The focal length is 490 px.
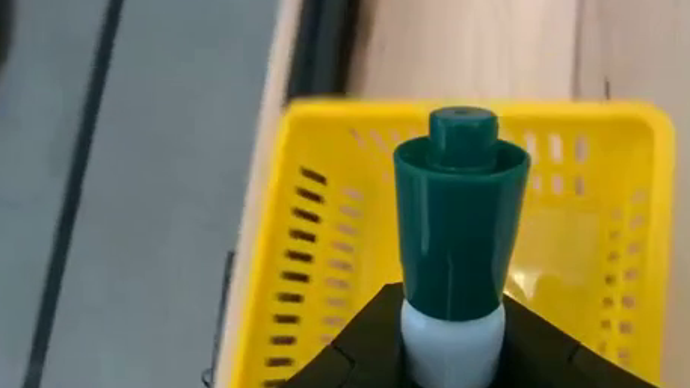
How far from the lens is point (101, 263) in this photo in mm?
1533

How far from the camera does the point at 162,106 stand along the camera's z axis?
1580 mm

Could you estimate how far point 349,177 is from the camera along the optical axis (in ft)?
0.601

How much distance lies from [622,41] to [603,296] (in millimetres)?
96

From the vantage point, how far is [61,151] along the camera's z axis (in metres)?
1.754

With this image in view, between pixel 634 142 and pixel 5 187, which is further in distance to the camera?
pixel 5 187

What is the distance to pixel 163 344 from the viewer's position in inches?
53.18

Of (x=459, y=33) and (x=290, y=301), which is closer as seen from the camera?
(x=290, y=301)

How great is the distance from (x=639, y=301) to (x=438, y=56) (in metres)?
0.135

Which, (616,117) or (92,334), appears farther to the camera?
(92,334)

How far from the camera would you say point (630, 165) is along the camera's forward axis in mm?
127

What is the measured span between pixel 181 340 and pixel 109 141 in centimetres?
71.7

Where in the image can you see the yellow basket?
(320,219)

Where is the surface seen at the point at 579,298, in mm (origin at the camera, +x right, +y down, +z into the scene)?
(79, 35, 156)

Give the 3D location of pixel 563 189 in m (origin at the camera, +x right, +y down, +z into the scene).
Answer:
(0.072, -0.002, 0.154)

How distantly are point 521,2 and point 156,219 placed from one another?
1425mm

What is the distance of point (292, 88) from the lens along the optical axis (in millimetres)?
220

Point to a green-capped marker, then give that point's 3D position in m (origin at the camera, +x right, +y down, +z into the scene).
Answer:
(458, 227), at (0.015, 0.004, 0.064)

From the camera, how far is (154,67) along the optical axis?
1641 mm
